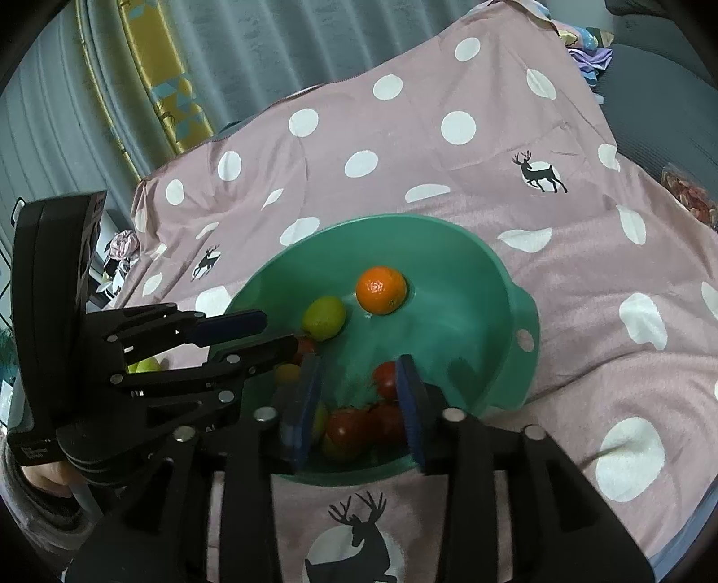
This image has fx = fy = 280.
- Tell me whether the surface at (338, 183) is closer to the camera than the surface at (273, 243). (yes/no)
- No
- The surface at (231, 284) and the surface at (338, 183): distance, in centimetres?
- It's about 28.3cm.
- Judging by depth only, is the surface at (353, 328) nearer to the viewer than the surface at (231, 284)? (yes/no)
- Yes
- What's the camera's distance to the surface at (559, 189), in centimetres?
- I'd say 31.8cm.
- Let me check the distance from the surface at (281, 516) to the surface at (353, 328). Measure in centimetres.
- Estimated: 17.2cm.
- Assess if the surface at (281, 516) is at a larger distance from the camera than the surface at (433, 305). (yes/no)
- No
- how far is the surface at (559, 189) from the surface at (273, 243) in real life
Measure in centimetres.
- It comes to 46.2cm.
